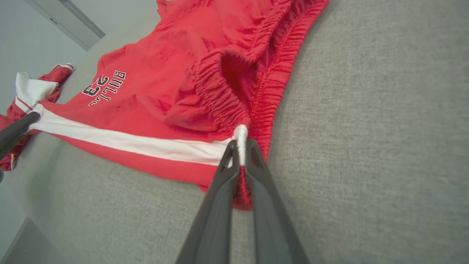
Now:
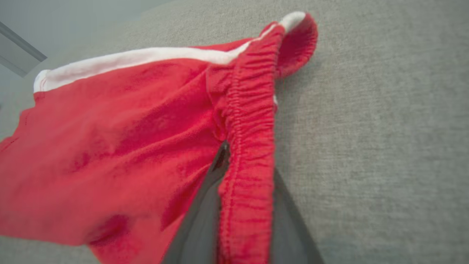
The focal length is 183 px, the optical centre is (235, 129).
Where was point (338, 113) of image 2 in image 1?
[323, 64]
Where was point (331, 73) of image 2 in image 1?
[327, 37]
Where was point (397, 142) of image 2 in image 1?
[360, 81]
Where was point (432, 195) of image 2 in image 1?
[375, 113]
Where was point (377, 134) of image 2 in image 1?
[347, 76]
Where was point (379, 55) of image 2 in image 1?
[367, 22]
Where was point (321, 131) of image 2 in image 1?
[308, 75]
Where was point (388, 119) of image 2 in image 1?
[359, 66]
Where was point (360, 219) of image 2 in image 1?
[321, 127]
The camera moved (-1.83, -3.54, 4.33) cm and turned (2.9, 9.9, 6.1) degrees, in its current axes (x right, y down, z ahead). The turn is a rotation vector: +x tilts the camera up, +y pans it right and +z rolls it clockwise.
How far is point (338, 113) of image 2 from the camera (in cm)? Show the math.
Same point in image 1: (323, 64)
Lens distortion: small
Without the rotation = (323, 64) rotated by (-2.9, -9.9, -6.1) degrees = (279, 71)
Shift in x = 279 - 338 = -59 px
Pixels from centre = 279 - 235 = 44 px
Depth = (focal length * move right - pixels from centre * move ahead) / shift = (183 * (-1.83) - 44 * 4.33) / (-59) = (-334.89 - 190.52) / (-59) = -525.41 / (-59) = 8.9 cm
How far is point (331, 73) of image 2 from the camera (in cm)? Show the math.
Same point in image 1: (327, 37)
Lens distortion: small
Without the rotation = (327, 37) rotated by (-2.9, -9.9, -6.1) degrees = (280, 47)
Shift in x = 280 - 331 = -51 px
Pixels from centre = 280 - 235 = 45 px
Depth = (focal length * move right - pixels from centre * move ahead) / shift = (183 * (-1.83) - 45 * 4.33) / (-51) = (-334.89 - 194.85) / (-51) = -529.74 / (-51) = 10.4 cm
